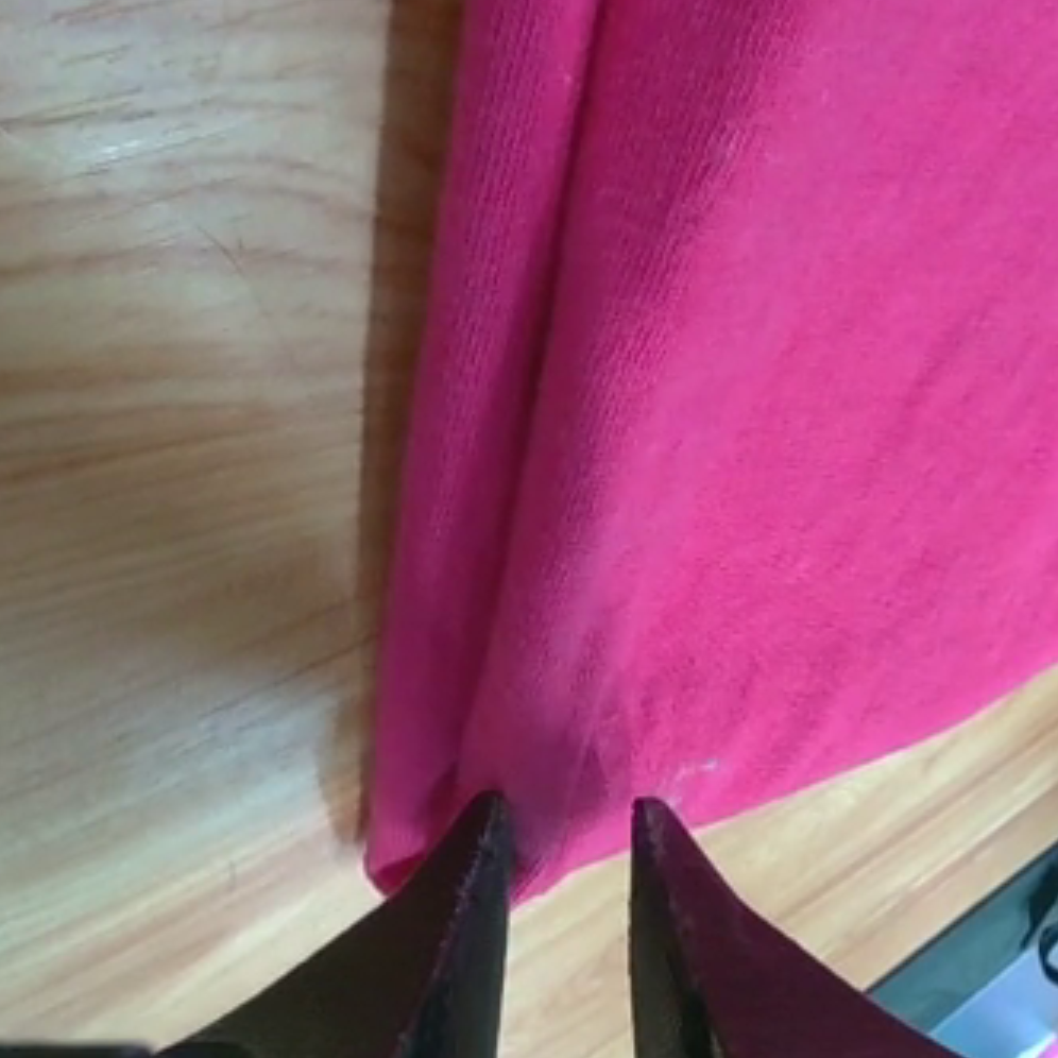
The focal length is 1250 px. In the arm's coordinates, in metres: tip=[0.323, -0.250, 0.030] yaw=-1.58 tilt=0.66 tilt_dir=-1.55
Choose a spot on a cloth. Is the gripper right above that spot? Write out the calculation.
Cloth: pixel (919, 259)
Where the gripper would land: (525, 790)
Error right in the picture: about 0.062 m
Error up in the picture: about 0.049 m
Picture right, in the arm's axes = (cos(yaw), sin(yaw)) = (cos(-1.58), sin(-1.58)) = (-0.009, -1.000)
Picture up, in the arm's axes = (-sin(yaw), cos(yaw)) = (1.000, -0.009)
Move = error right * picture right + error up * picture up = 0.062 * (-0.009, -1.000) + 0.049 * (1.000, -0.009) = (0.048, -0.062) m
Goal = tip + move = (0.323, -0.250) + (0.048, -0.062) = (0.371, -0.312) m
Distance to move = sqrt(0.048^2 + (-0.062)^2) = 0.078 m
Lined up (within 0.02 m)? 0.078 >= 0.02, so no
